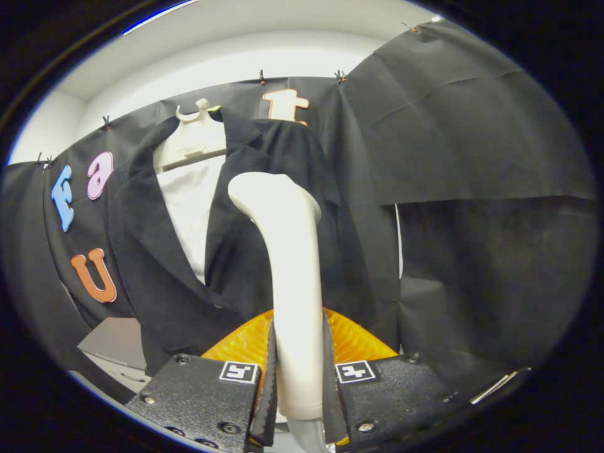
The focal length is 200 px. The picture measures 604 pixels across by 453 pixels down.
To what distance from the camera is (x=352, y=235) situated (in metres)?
0.266

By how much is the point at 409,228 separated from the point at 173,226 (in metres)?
0.761

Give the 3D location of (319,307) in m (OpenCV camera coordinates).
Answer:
(0.010, 0.056, 0.113)

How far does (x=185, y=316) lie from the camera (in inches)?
8.24

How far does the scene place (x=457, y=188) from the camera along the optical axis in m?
0.422

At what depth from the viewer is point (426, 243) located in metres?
0.649

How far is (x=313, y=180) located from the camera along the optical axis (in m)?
0.246

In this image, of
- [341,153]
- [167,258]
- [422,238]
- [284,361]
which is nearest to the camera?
[284,361]

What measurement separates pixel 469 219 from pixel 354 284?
46.4cm

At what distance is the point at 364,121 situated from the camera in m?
0.642

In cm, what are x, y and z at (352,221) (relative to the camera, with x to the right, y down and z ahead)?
(6.8, -0.7, 26.8)

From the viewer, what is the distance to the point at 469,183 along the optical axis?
0.380 m

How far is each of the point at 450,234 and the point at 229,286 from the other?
25.46 inches

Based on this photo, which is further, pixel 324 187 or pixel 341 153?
pixel 341 153

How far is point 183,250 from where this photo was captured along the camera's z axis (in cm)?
22.2

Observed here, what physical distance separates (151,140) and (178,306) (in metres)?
0.278

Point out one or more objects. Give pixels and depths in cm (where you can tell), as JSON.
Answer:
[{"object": "white hanger", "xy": [195, 135]}, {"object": "white garment steamer", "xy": [290, 270], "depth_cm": 12.0}, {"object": "dark jacket", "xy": [158, 264], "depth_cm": 20.4}, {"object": "white shirt", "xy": [189, 214], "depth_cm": 22.7}]

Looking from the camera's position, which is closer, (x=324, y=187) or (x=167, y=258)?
(x=167, y=258)
